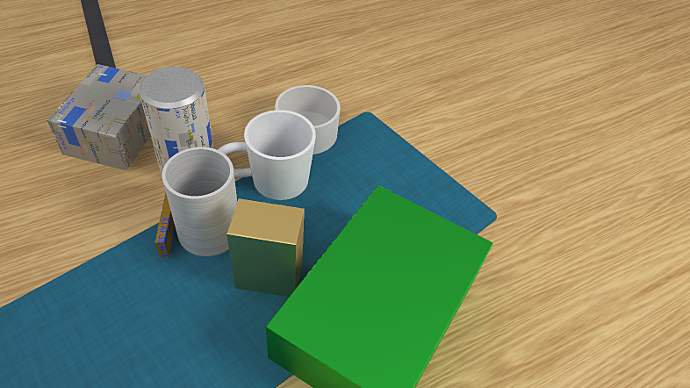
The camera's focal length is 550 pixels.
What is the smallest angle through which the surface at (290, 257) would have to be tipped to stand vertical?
0°.
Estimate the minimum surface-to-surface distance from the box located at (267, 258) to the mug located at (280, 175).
7.5 cm.
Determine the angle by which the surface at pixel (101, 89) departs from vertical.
90°.
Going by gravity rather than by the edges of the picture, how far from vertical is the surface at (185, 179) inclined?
0°.
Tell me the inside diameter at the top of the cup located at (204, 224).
6.1 cm.
